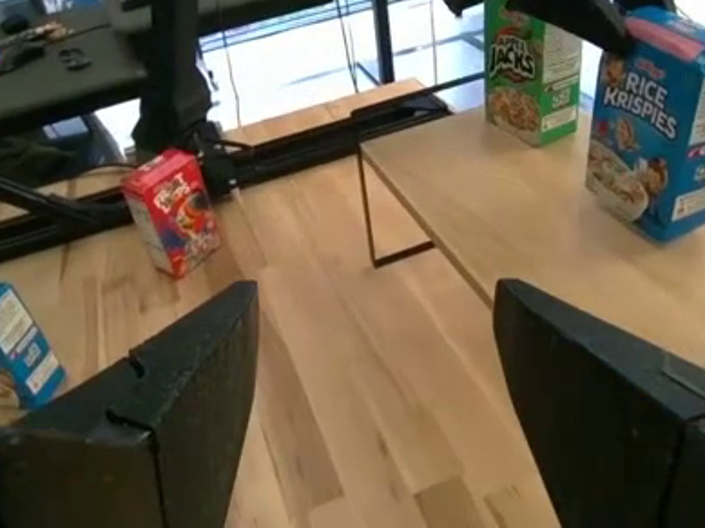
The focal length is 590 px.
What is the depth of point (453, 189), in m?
0.47
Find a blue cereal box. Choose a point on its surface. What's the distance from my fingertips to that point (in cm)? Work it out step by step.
Where the fingertips would meet: at (386, 303), depth ≈ 10.9 cm
Blue cereal box: at (673, 93), depth ≈ 32.3 cm
Forward = object depth - fingertip depth = 32.3 - 10.9 = 21.4 cm
Right of the fingertips ≈ 18.0 cm
Down from the fingertips ≈ -7.9 cm
Distance = √(forward² + right² + down²) = √(21.4² + 18.0² + (-7.9)²) = 29.1 cm
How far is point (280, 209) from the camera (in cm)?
74.3
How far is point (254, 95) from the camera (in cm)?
305.4
